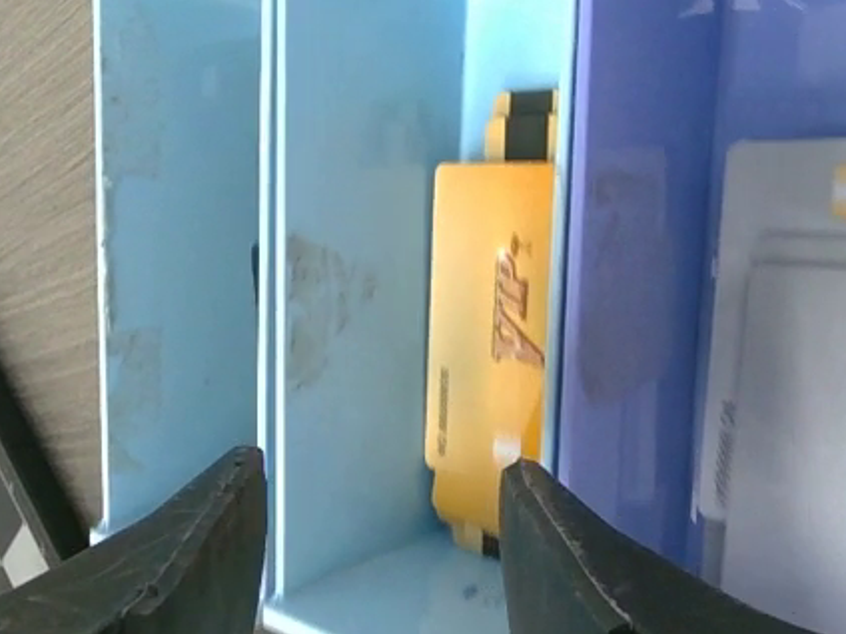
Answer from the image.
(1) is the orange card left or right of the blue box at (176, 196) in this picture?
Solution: right
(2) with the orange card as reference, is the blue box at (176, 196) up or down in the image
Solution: up
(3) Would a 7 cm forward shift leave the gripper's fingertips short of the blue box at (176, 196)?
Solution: Yep.
